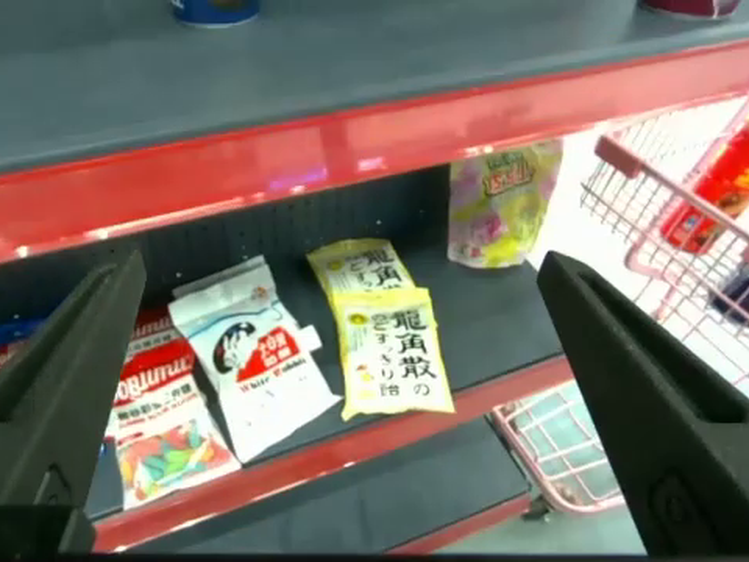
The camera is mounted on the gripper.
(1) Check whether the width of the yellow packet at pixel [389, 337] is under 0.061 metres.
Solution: no
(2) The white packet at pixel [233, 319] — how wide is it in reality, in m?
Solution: 0.123 metres
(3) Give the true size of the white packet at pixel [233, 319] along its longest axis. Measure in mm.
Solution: 212 millimetres
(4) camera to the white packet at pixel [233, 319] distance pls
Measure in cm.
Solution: 65.3 centimetres
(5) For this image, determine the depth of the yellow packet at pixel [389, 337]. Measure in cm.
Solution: 66.9 centimetres
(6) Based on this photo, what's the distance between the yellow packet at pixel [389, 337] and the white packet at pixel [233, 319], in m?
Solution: 0.203 metres
